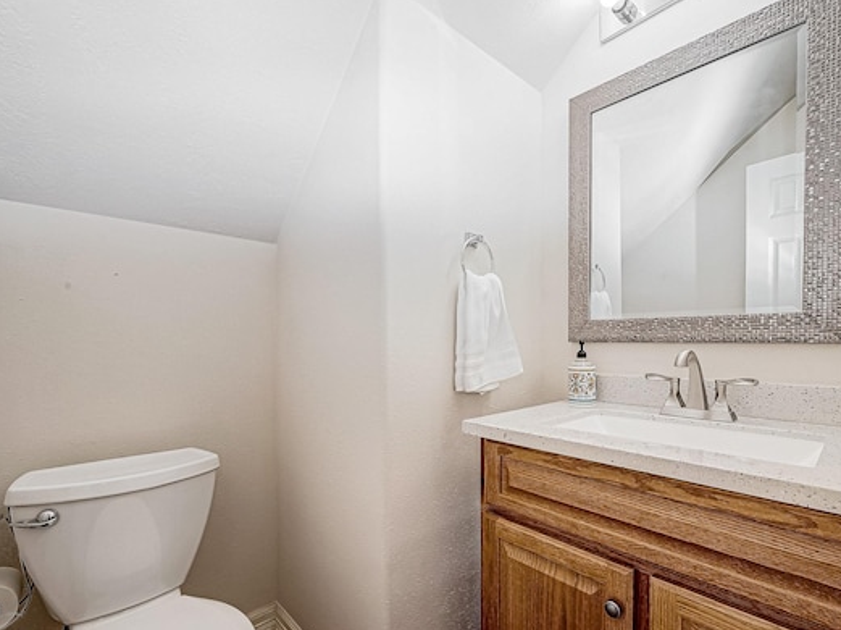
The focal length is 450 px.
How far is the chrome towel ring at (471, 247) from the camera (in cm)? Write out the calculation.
Opposite edges: (466, 232), (466, 271)
Actual size ≈ 11.9 cm
Size in pixels = 271 − 232 = 39 px
Depth = focal length × actual size / size in pixels = 450 × 11.9 / 39 = 137.3 cm
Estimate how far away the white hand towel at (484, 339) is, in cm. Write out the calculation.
Opposite edges: (488, 272), (488, 391)
Actual size ≈ 34.4 cm
Size in pixels = 391 − 272 = 119 px
Depth = focal length × actual size / size in pixels = 450 × 34.4 / 119 = 130.1 cm
